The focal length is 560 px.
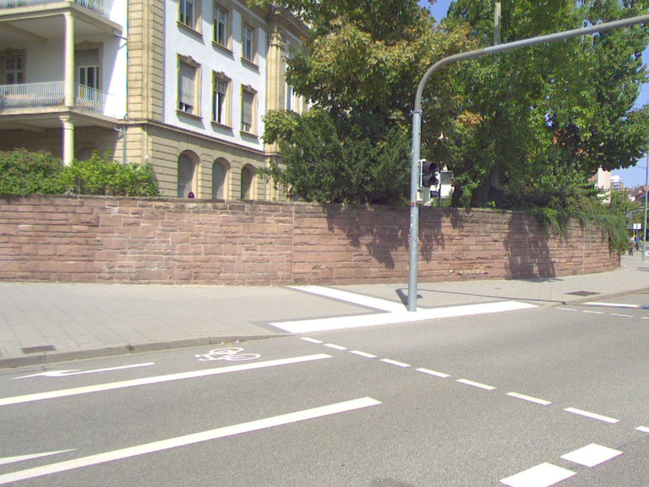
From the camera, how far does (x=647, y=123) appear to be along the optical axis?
99.7 ft

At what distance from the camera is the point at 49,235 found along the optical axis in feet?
50.7

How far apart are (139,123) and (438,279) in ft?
55.8

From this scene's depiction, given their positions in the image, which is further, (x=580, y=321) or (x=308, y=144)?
(x=308, y=144)

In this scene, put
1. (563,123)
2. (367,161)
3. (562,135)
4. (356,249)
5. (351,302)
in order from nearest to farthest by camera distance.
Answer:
(351,302), (367,161), (356,249), (563,123), (562,135)

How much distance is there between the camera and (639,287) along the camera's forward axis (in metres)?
17.3

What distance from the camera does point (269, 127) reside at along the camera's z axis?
703 inches

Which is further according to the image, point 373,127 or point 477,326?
point 373,127

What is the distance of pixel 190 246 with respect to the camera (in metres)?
15.7

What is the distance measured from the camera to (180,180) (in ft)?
101

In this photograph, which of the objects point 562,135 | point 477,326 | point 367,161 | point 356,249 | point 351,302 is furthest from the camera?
point 562,135

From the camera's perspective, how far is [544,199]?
76.1 ft

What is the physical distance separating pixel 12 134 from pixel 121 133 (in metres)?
6.68

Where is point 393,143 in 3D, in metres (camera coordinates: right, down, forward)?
(1.94, -2.69, 15.66)

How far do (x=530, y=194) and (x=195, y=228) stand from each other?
580 inches

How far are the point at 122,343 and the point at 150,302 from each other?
4074 mm

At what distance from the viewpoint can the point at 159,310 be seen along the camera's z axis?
11.0 m

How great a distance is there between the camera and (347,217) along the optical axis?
16.6 metres

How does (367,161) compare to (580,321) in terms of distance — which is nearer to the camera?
(580,321)

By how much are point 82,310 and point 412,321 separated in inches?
236

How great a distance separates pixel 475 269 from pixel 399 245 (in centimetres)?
307

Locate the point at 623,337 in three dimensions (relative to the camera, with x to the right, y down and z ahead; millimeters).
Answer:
(4798, 1454, 8605)

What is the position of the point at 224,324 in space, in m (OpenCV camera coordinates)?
(-1.65, 1.30, 9.76)
